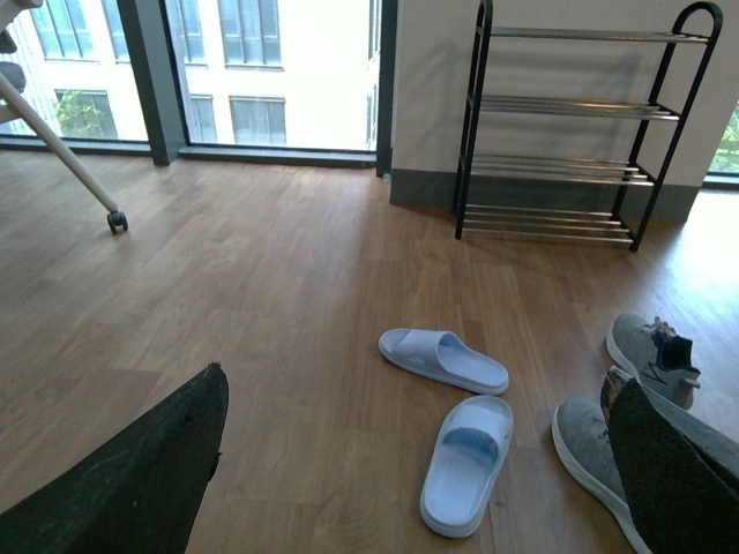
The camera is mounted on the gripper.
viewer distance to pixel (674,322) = 926 millimetres
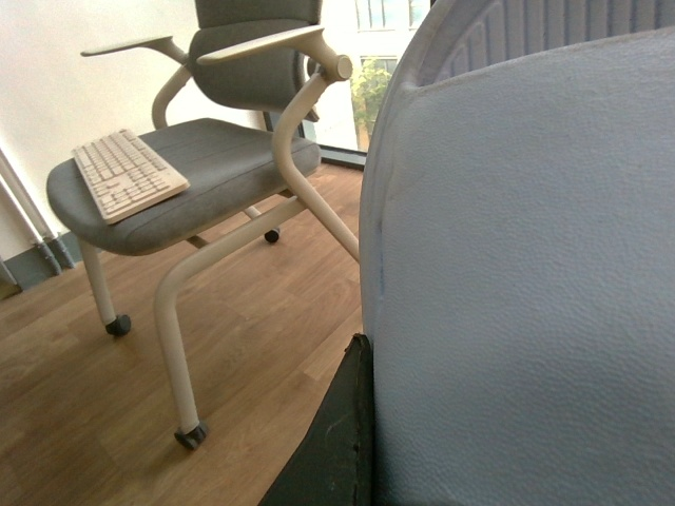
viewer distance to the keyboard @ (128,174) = 677 millimetres
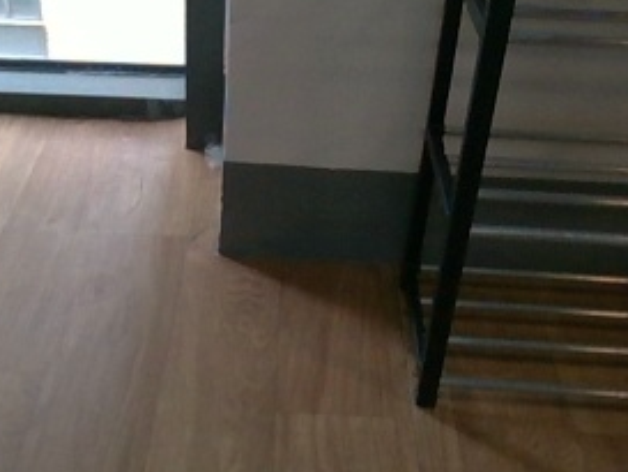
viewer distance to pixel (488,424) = 797 millimetres
